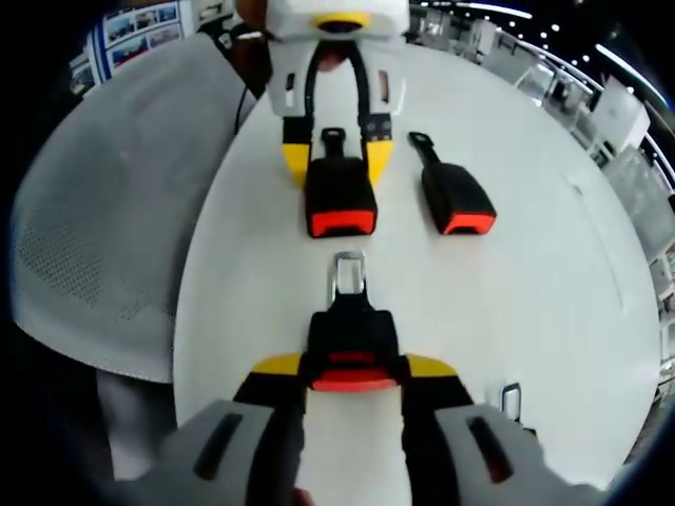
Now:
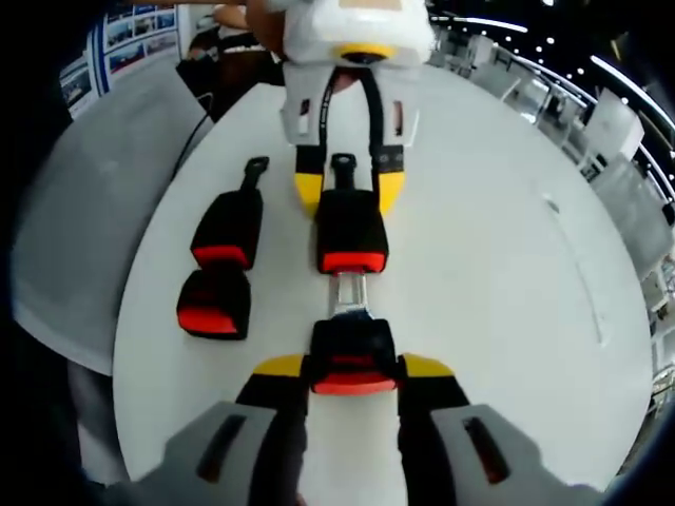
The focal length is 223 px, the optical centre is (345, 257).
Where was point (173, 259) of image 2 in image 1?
[258, 229]
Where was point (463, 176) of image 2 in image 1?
[512, 159]
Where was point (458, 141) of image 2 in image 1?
[498, 128]
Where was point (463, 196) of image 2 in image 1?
[517, 177]
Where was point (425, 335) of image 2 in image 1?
[520, 289]
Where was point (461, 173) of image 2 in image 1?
[509, 156]
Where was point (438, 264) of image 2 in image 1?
[516, 231]
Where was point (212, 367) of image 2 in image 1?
hidden
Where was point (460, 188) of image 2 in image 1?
[513, 169]
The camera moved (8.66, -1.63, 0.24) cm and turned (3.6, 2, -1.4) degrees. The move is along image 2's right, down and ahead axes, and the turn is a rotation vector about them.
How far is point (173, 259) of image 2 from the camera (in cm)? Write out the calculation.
Same point in image 1: (258, 229)
Lens distortion: too large to triangulate
Depth by eye ≈ 16.5 cm
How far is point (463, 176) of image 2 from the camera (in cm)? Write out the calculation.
Same point in image 1: (512, 159)
Lens distortion: too large to triangulate
Depth by eye ≈ 25.6 cm
